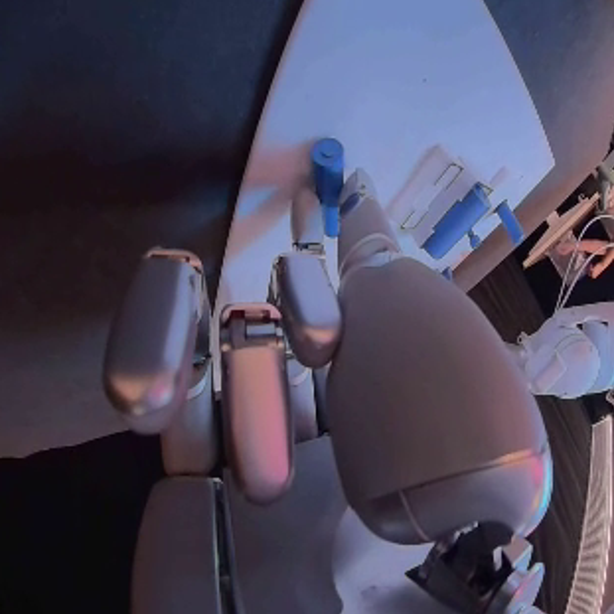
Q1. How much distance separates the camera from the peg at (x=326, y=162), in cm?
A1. 10.6cm.

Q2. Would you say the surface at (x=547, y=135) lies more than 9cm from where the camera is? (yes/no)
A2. Yes.

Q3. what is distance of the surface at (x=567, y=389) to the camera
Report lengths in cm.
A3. 25.3cm.

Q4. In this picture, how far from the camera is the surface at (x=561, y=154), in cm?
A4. 22.5cm.

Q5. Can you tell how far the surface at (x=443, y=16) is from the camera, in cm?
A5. 7.2cm.

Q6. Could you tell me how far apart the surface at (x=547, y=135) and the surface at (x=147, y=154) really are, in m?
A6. 0.335m.

